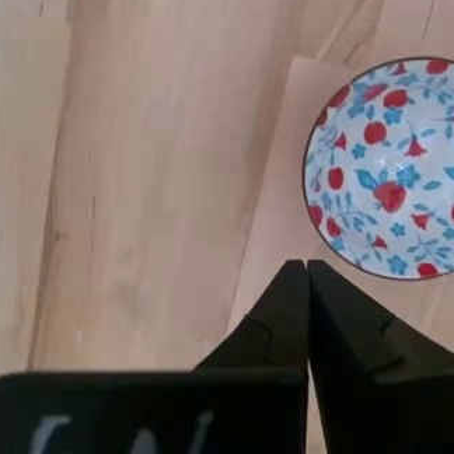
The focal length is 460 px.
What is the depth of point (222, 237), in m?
0.309
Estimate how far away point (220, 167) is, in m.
0.299
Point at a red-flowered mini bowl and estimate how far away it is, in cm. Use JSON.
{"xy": [418, 153], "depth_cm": 28.3}
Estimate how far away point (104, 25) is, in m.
0.282
